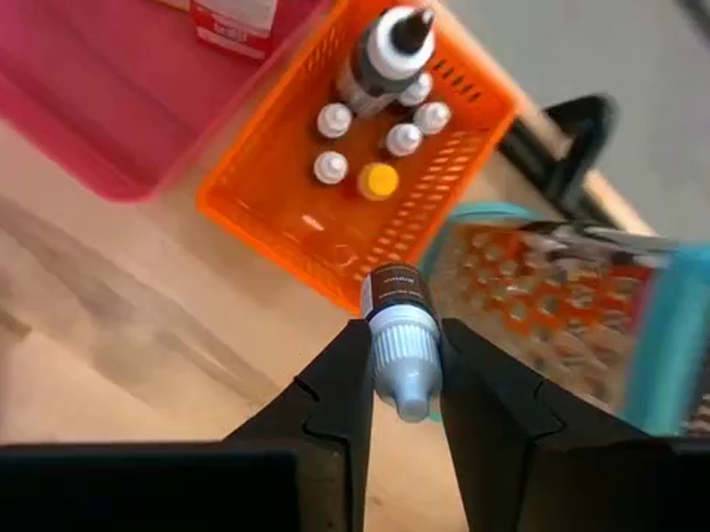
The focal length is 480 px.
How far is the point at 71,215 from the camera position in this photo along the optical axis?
0.276 meters

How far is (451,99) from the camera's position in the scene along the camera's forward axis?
11.10 inches

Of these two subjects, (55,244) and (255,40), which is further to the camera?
(55,244)

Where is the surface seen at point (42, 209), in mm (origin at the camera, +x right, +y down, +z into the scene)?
(-175, -32, 273)

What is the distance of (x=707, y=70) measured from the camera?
1.184 metres

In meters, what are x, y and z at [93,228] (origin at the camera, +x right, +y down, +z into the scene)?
(-0.150, -0.022, 0.279)

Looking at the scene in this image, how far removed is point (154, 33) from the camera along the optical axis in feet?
0.910

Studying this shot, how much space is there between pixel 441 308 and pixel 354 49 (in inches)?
6.19

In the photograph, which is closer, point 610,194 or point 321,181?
point 321,181

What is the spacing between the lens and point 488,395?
0.234 feet

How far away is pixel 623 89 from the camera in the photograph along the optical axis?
3.711 ft

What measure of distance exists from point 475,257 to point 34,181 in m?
0.251

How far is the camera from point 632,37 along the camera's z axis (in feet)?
3.691

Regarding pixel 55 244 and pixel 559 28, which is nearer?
pixel 55 244

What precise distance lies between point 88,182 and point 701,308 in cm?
24.4

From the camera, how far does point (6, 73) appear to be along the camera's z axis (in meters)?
0.264

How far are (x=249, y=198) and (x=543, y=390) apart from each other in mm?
249

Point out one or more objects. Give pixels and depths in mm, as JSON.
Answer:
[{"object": "teal-framed grater", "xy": [667, 325], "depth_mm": 153}, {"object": "orange bin", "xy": [448, 110], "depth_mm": 274}]
